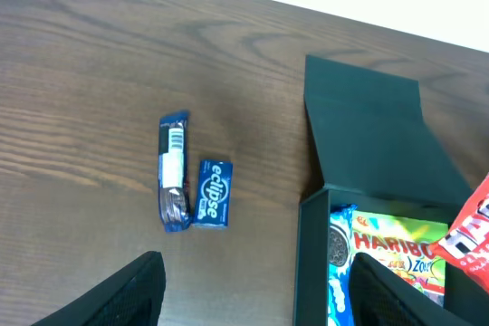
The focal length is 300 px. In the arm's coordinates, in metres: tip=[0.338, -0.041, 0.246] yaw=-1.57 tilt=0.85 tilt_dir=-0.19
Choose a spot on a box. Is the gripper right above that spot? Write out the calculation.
Box: at (390, 173)
Where the gripper would land: (203, 275)
Error right in the picture ≈ 0.201 m
Error up in the picture ≈ 0.113 m
Picture right, in the arm's axes = (cos(yaw), sin(yaw)) = (cos(-1.57), sin(-1.57)) = (0.001, -1.000)
Picture up, in the arm's axes = (-sin(yaw), cos(yaw)) = (1.000, 0.001)
Move = error right × picture right + error up × picture up = 0.201 × (0.001, -1.000) + 0.113 × (1.000, 0.001) = (0.113, -0.201) m
New position = tip + move = (0.338, -0.041) + (0.113, -0.201) = (0.451, -0.242) m
Length of the move = √(0.113² + (-0.201)²) = 0.231 m
Lined up (within 0.02 m)? 0.231 ≥ 0.02, so no
